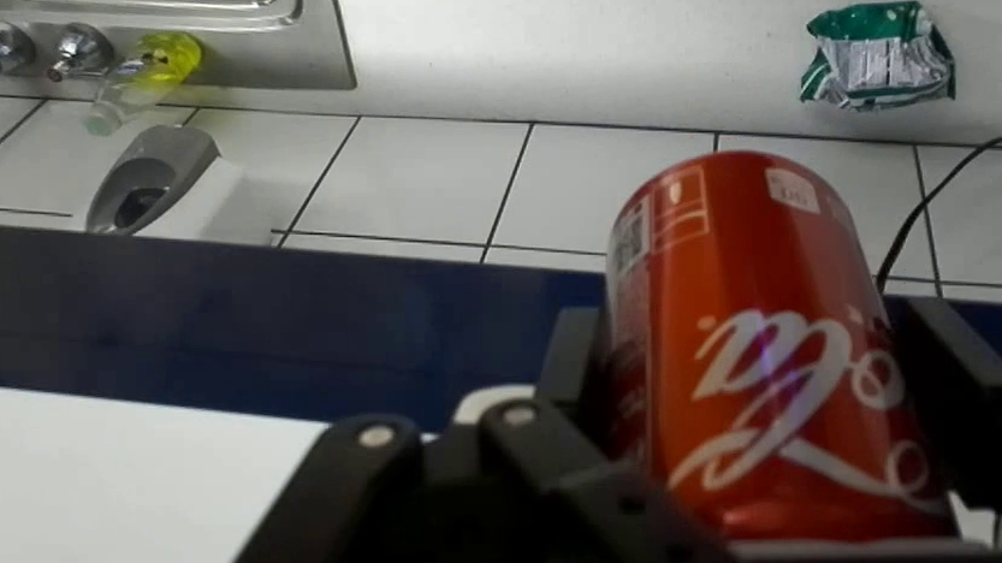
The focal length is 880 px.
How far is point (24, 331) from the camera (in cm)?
29.1
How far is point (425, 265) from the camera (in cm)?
30.7
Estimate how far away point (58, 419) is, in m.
0.279
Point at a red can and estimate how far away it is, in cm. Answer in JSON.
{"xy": [763, 416], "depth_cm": 12.7}
